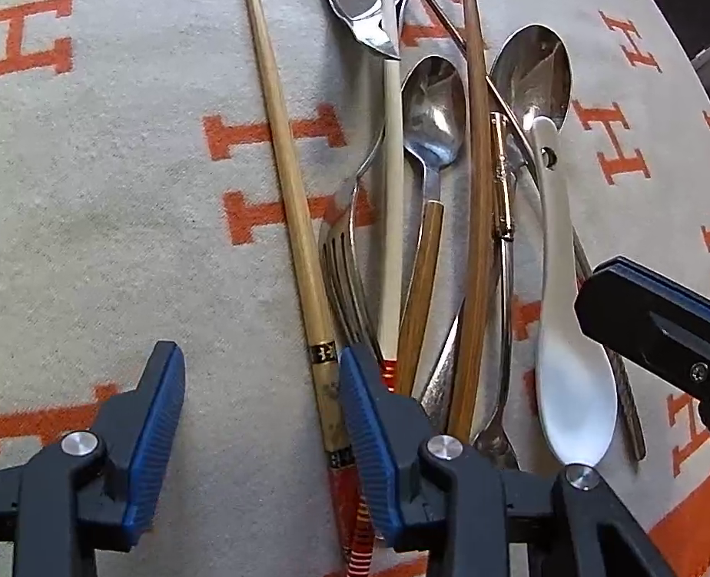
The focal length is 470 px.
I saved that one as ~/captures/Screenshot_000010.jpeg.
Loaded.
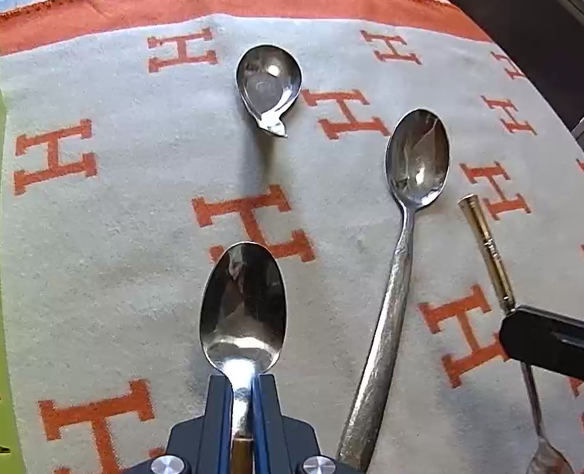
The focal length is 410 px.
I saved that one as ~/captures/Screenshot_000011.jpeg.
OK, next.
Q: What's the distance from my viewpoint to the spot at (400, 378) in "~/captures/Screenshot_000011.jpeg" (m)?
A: 0.169 meters from the camera.
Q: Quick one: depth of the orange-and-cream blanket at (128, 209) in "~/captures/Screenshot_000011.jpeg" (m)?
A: It's roughly 0.181 meters from the lens.
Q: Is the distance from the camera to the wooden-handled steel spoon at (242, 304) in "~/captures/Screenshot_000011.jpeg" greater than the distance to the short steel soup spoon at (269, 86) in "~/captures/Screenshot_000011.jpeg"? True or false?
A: false
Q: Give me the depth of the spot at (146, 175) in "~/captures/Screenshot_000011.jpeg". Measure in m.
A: Roughly 0.193 meters.
